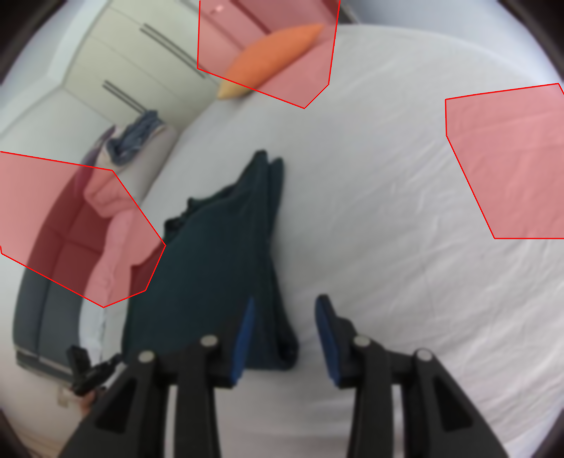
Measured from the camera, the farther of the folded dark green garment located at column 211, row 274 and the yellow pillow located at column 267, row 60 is the yellow pillow.
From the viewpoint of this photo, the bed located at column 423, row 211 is 12 cm away.
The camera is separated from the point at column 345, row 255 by 14 cm.
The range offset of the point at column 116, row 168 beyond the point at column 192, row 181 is 40 cm.
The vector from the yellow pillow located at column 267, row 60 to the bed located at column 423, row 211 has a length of 65 cm.
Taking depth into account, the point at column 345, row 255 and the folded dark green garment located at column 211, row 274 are 15 cm apart.
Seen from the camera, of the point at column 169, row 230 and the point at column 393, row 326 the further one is the point at column 169, row 230.
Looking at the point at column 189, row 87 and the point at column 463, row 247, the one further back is the point at column 189, row 87.
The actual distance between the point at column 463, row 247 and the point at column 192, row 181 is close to 53 cm.
